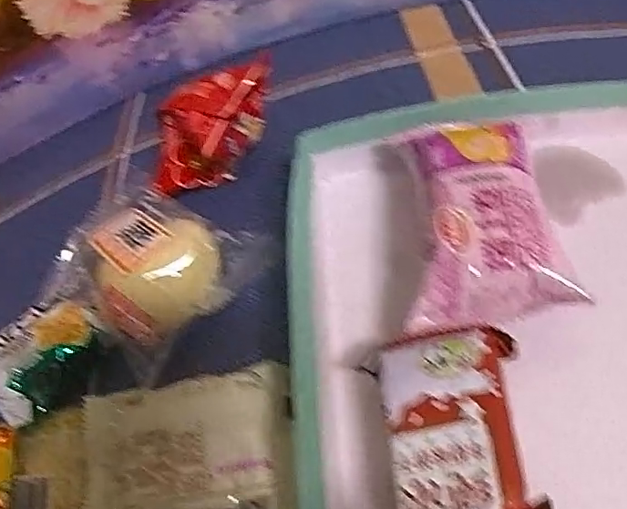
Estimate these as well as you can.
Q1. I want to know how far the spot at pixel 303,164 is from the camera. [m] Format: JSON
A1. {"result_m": 0.248}

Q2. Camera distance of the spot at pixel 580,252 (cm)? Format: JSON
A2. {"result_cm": 21.2}

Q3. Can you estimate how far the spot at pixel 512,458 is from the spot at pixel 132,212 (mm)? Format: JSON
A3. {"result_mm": 183}

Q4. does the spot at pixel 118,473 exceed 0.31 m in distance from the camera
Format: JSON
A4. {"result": false}

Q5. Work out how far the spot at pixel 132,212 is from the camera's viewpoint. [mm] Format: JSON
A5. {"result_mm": 239}

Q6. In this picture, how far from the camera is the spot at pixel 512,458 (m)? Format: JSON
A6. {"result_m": 0.150}

